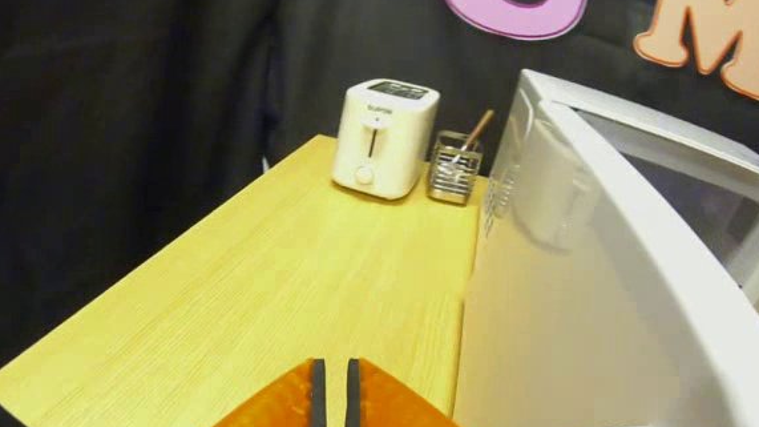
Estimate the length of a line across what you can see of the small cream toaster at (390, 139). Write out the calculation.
Actual size: about 13.2 cm
Opposite edges: (339, 126), (425, 148)
Apparent size = sqrt((425 - 339)^2 + (148 - 126)^2) = 89 px
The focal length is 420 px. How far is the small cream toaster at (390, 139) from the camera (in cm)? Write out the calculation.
Depth = focal length * actual size / apparent size = 420 * 13.2 / 89 = 62.3 cm
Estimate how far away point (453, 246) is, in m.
0.539
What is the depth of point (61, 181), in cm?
47.7
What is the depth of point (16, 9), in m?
0.331
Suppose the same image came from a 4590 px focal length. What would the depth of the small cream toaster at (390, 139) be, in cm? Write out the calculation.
Depth = focal length * actual size / apparent size = 4590 * 13.2 / 89 = 680.8 cm
